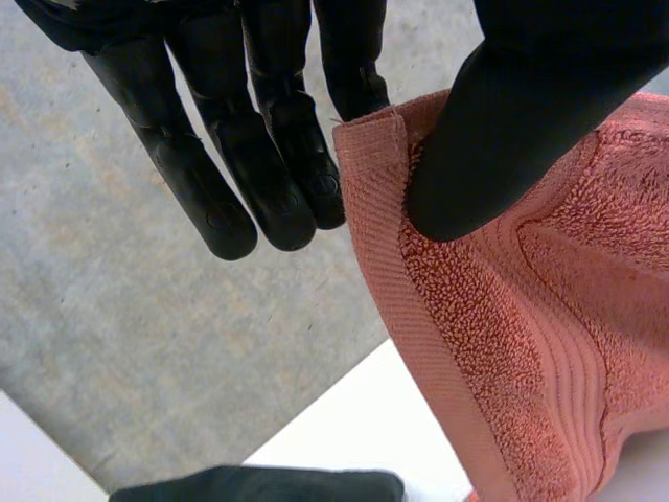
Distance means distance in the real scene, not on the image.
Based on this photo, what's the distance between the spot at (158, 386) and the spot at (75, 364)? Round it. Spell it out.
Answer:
Eleven centimetres
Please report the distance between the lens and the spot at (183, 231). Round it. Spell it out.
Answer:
Sixty centimetres
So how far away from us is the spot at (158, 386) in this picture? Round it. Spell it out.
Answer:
Sixty centimetres
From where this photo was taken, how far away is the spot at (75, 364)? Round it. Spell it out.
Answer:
Fifty-six centimetres
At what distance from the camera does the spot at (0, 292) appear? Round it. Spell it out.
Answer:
Fifty-three centimetres
